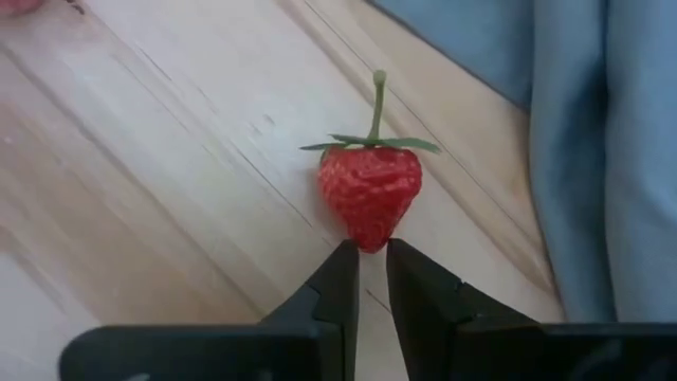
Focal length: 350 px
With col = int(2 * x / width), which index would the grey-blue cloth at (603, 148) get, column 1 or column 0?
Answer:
column 1
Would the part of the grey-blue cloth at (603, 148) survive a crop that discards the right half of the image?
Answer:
no
